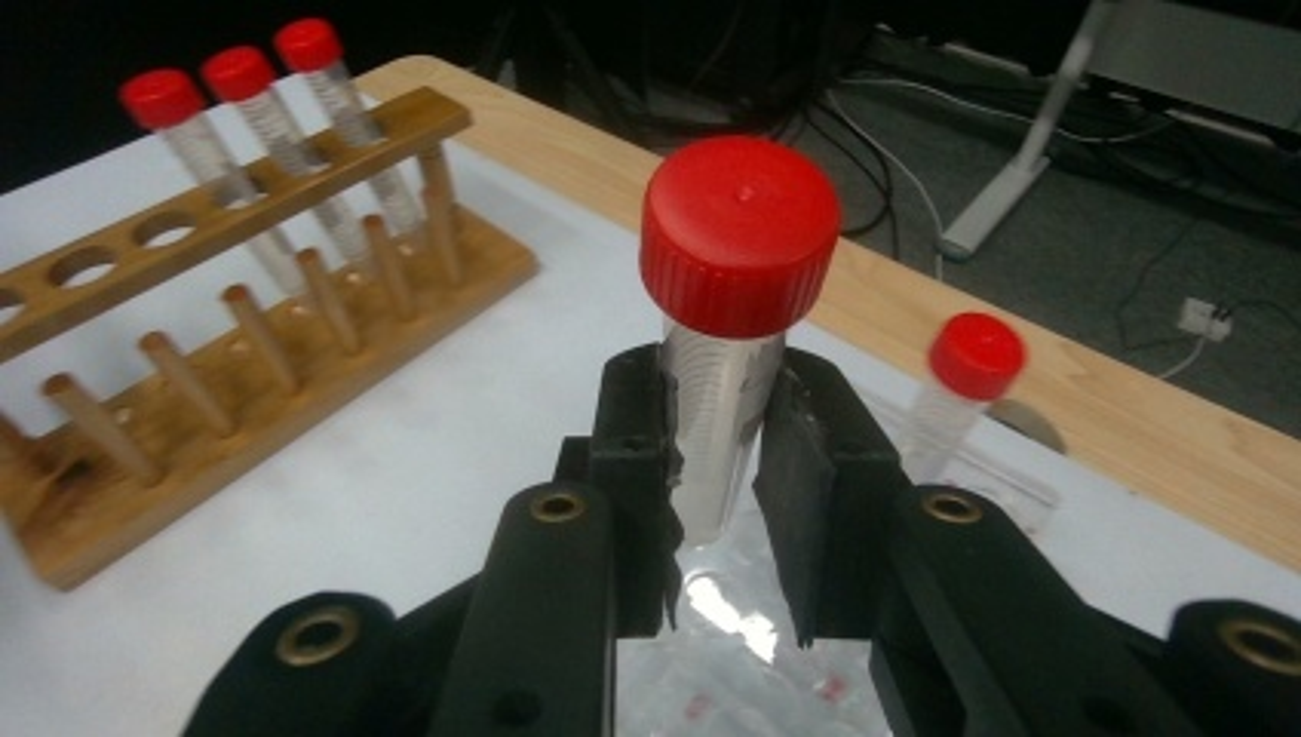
**Question:** Given the wooden peg rack and the red cap at (744, 210), return the one closer to the camera.
**Answer:** red cap

**Question:** Jaw opening for the red cap at (744, 210), in meters? Number only.
**Answer:** 0.016

**Question:** Between the red cap at (744, 210) and the wooden peg rack at (151, 446), what's the distance, in meters? Number only.
**Answer:** 0.307

